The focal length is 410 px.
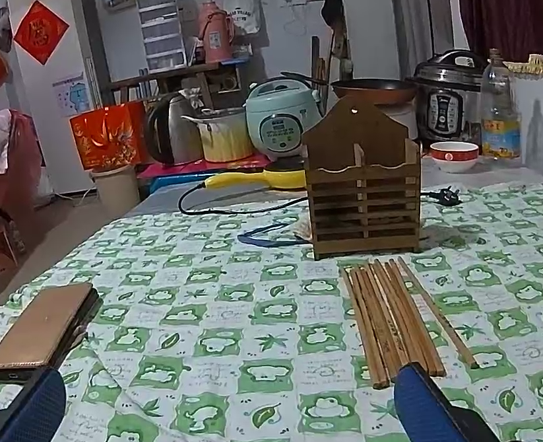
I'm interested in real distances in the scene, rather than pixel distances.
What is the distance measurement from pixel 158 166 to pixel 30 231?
4.142 feet

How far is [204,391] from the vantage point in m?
0.298

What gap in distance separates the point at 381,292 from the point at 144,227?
1.555 feet

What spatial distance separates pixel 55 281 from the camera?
0.535 metres

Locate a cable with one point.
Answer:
(227, 213)

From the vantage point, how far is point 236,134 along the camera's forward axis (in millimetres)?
1178

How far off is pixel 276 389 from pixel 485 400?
6.47 inches

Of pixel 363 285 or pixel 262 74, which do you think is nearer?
pixel 363 285

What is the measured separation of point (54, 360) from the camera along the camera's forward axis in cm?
32.7

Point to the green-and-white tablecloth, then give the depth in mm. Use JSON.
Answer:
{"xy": [231, 400], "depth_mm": 289}

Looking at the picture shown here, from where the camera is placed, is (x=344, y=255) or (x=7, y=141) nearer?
(x=344, y=255)

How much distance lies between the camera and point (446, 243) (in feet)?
1.714

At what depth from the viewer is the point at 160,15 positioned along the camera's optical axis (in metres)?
2.085

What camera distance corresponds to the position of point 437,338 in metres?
0.336

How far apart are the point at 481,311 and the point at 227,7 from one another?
2.472 m

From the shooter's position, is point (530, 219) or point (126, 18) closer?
point (530, 219)

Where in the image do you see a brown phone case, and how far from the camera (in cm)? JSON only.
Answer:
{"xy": [43, 333], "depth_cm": 35.6}

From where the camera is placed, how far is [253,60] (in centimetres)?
254.3

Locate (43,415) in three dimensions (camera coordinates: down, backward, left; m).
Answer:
(0.050, -0.084, 0.058)

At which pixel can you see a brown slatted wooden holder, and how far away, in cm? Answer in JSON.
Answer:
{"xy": [364, 195], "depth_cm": 49.3}

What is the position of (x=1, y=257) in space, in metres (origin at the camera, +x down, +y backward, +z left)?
(0.166, -1.731, 1.366)
